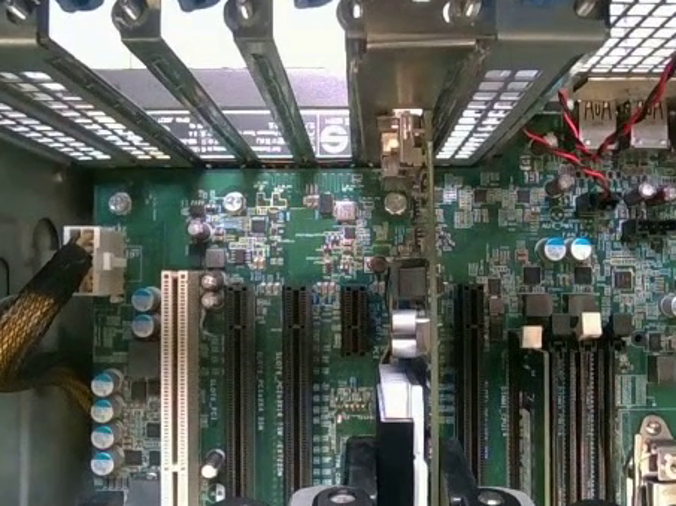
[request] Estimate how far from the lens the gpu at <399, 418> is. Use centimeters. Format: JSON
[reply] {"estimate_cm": 14.8}
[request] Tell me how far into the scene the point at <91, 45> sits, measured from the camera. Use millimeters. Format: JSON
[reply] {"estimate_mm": 116}
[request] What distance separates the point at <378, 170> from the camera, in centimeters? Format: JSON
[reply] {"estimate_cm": 21.3}
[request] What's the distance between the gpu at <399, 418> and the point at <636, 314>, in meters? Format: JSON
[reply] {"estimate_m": 0.112}
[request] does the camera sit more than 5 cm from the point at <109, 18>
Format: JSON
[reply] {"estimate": true}
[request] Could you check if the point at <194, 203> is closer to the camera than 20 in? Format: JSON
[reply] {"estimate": true}
